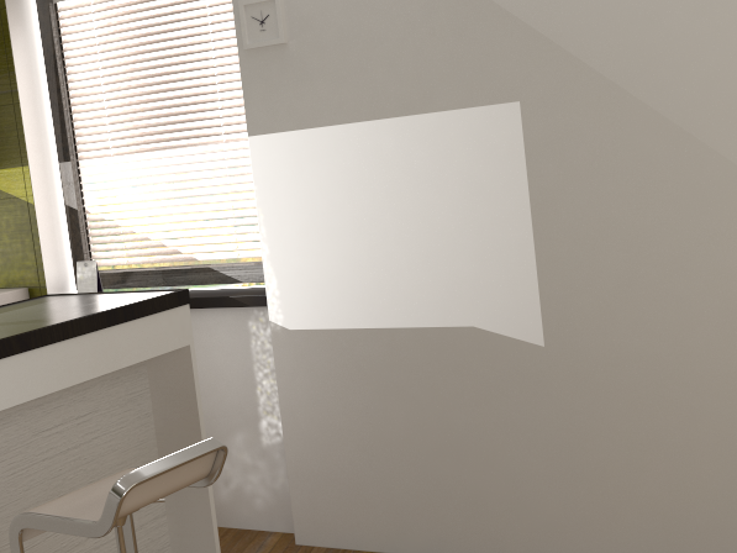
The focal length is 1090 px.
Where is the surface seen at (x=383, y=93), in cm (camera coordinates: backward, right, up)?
(-393, 5, 65)

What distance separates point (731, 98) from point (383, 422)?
1689 millimetres

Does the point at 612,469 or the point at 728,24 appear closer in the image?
the point at 728,24

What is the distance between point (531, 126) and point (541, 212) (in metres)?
0.29

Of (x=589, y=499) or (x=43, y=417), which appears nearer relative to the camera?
(x=43, y=417)

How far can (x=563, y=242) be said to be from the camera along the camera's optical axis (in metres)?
3.71

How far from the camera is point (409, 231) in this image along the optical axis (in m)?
3.96

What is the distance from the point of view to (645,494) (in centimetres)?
372

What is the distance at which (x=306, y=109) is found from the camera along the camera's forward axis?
408cm

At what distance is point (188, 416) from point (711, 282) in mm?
1829

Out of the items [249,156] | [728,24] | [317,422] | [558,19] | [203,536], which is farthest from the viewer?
[249,156]

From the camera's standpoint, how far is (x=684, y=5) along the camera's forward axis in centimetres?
343

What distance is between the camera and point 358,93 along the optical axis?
13.0ft

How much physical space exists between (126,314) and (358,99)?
1161 mm

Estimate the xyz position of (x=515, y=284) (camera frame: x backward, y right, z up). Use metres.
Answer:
(-3.81, 0.51, -0.03)

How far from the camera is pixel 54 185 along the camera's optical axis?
5.02m

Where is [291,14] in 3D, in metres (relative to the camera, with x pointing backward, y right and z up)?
(-4.04, -0.28, 0.97)

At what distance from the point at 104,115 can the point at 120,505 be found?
2.74 meters

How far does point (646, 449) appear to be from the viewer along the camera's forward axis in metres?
3.69

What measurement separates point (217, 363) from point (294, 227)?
0.76 meters

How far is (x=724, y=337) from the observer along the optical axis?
139 inches

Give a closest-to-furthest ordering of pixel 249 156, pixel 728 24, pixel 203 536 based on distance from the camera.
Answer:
1. pixel 728 24
2. pixel 203 536
3. pixel 249 156

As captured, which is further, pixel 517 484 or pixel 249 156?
pixel 249 156
